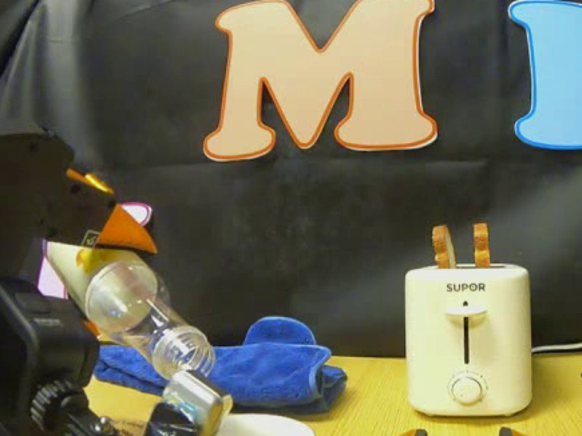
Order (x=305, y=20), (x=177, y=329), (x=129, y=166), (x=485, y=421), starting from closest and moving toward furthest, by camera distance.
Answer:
(x=177, y=329) < (x=485, y=421) < (x=305, y=20) < (x=129, y=166)

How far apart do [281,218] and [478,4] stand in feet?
1.67

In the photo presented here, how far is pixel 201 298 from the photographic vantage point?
0.76 m

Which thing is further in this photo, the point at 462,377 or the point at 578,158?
the point at 578,158

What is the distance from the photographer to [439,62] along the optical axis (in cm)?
59.9

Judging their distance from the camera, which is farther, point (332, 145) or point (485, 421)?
point (332, 145)

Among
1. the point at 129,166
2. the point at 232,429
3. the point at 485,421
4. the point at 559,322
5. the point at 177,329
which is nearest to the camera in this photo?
the point at 177,329

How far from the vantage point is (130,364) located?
0.52m

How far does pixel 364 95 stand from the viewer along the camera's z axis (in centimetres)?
62.7

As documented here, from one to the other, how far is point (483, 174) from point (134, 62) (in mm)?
726

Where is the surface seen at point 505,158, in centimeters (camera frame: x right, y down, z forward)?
(31.3, -10.7, 57.7)

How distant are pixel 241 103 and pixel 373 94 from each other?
0.21 metres

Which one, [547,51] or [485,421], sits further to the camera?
[547,51]

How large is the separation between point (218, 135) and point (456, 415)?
56.1 cm

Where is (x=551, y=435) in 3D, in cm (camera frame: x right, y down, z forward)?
(21.2, 22.3, 28.2)

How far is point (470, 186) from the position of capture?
595mm

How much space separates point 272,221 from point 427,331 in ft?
1.22

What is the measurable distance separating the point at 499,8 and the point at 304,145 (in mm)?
406

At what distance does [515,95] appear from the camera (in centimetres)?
56.8

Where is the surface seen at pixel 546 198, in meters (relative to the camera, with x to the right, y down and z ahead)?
(0.376, -0.039, 0.556)

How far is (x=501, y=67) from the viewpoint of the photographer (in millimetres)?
573

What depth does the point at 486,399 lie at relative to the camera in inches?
13.63

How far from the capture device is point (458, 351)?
36.5 cm
